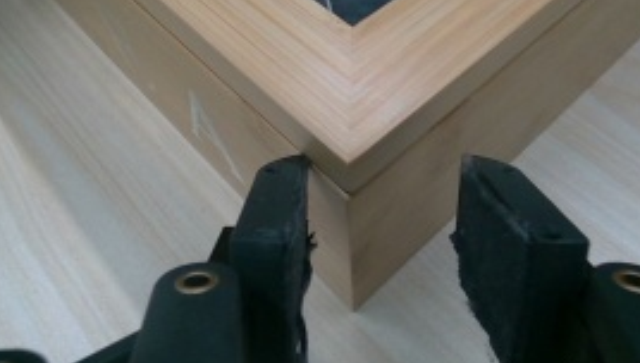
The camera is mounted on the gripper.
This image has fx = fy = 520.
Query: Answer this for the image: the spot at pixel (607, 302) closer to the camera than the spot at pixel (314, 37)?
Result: Yep.
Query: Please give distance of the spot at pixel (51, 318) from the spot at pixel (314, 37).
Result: 5.1 inches.
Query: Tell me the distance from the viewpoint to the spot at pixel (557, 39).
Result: 4.8 inches.
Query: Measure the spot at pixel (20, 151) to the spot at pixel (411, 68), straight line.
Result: 6.7 inches.
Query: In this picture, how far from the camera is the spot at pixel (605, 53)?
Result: 7.2 inches.
